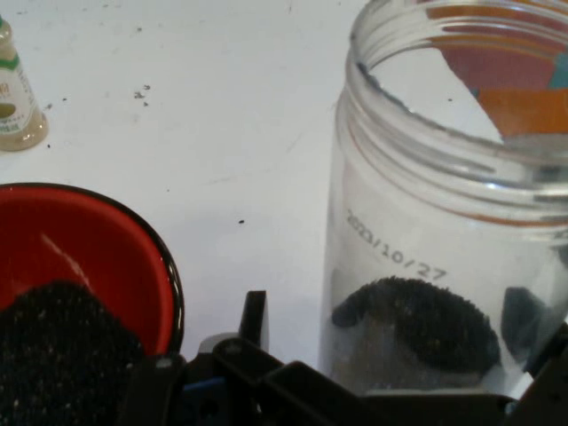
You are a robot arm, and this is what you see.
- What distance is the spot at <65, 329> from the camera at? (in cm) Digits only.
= 24.2
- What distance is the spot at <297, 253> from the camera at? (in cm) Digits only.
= 29.4
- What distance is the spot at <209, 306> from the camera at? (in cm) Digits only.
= 27.2
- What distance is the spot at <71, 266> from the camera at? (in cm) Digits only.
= 26.1
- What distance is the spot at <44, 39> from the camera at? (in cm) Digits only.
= 44.4
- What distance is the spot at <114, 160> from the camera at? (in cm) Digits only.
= 34.6
